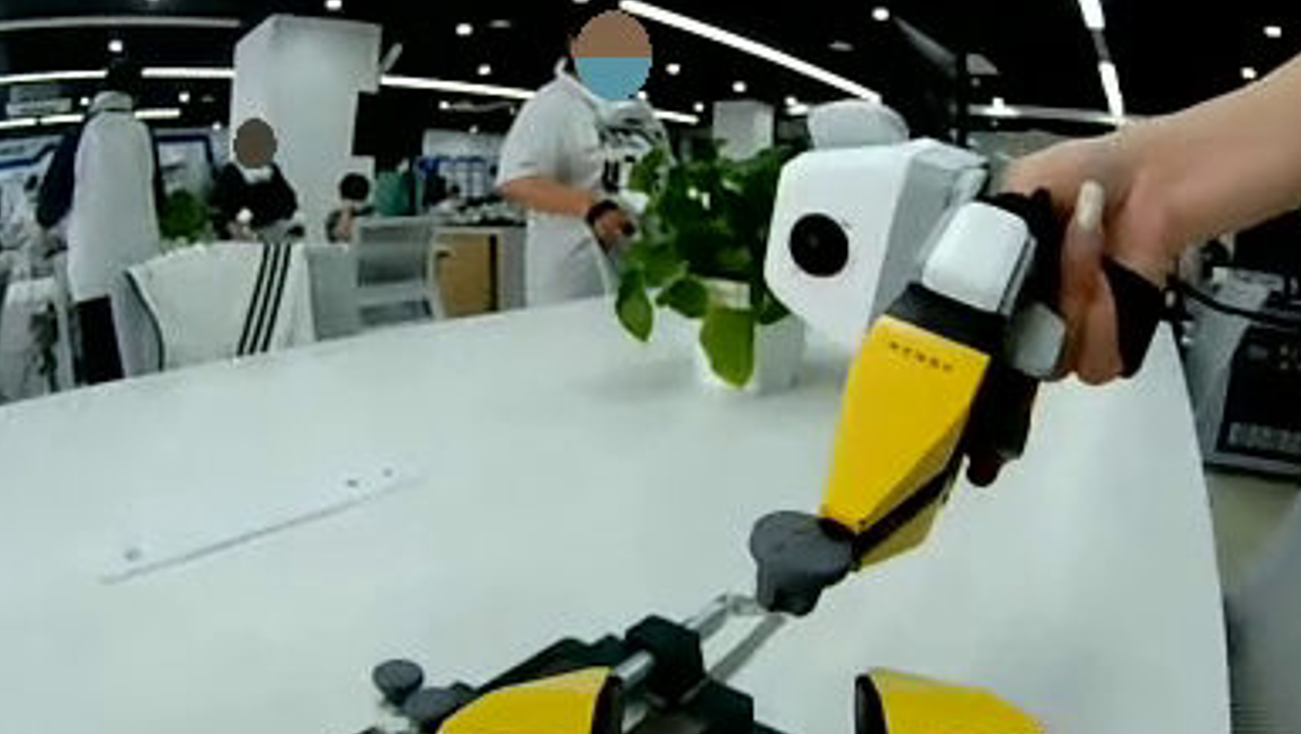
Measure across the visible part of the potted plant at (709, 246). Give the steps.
Real size ≈ 23.7 cm
Edge pixels: (709, 153), (709, 373)
Size in the image = 373 - 153 = 220 px
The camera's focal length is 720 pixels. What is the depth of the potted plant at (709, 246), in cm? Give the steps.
Distance from the camera = focal length * real size / size in the image = 720 * 23.7 / 220 = 77.6 cm
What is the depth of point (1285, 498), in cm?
220.3
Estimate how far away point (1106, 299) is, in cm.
21.5
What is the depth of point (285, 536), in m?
0.42
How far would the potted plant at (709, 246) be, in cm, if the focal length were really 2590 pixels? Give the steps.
Distance from the camera = focal length * real size / size in the image = 2590 * 23.7 / 220 = 279.0 cm
